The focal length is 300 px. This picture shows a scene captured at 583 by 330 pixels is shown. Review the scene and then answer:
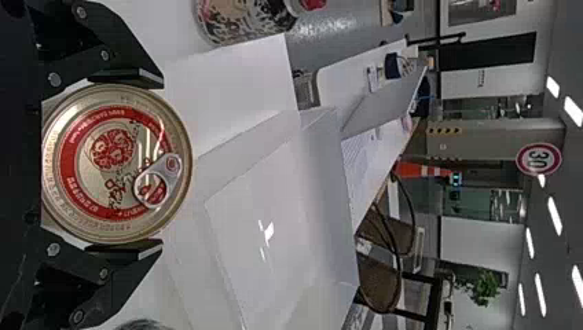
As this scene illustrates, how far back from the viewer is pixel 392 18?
13.992ft

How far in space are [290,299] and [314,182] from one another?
202 mm

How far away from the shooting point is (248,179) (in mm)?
394

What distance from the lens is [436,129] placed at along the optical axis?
7012mm

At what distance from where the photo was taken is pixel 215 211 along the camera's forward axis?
34.5 centimetres

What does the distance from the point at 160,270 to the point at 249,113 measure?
0.215 metres

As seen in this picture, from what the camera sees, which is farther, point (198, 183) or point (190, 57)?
point (190, 57)

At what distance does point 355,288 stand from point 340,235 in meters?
0.104

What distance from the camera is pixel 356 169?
105.4cm

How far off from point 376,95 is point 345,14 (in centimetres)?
242.7

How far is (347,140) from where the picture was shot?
96.7 centimetres

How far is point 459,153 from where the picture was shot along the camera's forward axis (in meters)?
6.884

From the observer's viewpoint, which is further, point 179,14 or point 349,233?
point 349,233

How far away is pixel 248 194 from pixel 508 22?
9553mm

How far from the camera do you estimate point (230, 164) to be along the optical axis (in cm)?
27.7

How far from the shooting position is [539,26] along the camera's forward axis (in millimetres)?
7095

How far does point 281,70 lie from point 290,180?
174 mm

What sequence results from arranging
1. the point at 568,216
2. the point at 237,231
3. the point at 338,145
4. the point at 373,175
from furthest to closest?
the point at 568,216, the point at 373,175, the point at 338,145, the point at 237,231

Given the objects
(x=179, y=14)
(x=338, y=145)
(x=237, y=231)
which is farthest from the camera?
(x=338, y=145)

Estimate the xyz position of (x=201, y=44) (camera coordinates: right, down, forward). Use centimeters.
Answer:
(-9.8, -13.0, 32.2)

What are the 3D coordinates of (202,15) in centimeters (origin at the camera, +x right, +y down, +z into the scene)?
(-9.1, -15.2, 30.2)

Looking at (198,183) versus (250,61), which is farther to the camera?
(250,61)

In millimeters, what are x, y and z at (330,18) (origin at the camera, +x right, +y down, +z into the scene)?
(368, -1379, 2806)
